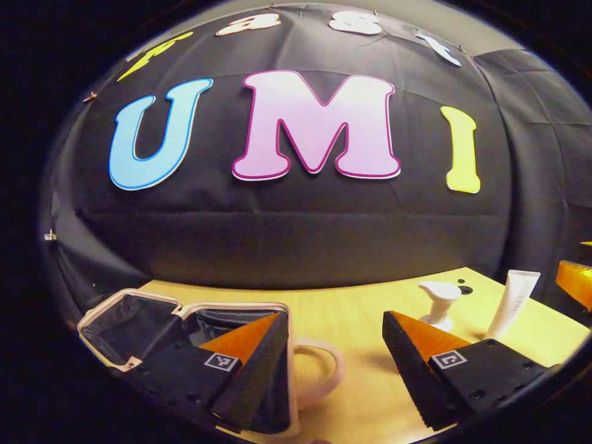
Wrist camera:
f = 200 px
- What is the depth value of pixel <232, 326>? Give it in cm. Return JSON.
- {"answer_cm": 32.4}
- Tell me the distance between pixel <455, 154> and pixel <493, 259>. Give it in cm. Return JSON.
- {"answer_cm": 51.5}
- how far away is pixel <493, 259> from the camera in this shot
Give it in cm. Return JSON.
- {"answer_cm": 47.0}
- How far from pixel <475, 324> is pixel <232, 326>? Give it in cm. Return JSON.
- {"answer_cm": 50.4}
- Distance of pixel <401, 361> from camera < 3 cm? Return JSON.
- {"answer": false}
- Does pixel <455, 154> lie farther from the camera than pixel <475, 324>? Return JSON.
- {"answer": true}
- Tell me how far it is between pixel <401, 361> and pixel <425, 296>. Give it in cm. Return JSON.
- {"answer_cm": 44.5}
